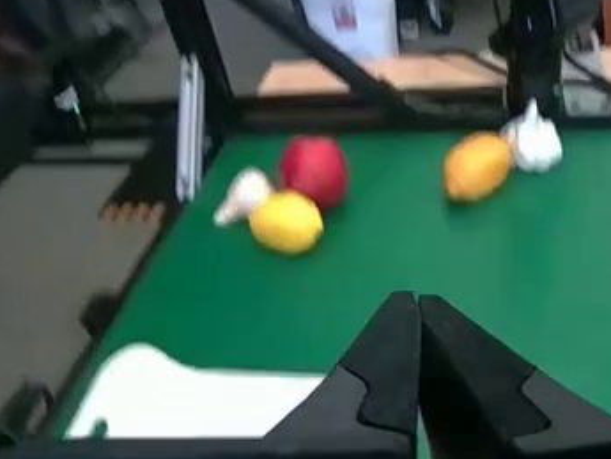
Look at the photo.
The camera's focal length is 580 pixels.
In this image, which is closer: point (461, 435) or point (565, 66)? Point (461, 435).
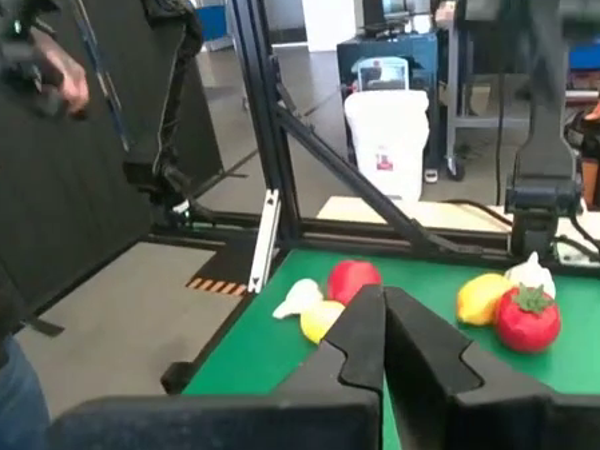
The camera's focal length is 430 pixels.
In this image, which is closer: point (362, 191) or point (88, 301)? Point (362, 191).
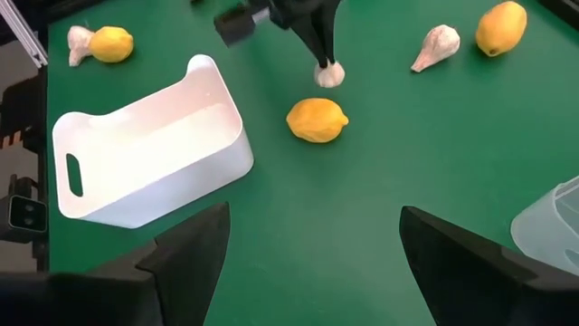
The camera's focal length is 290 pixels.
In this image, which is closer: point (200, 177) or point (251, 110)? Point (200, 177).
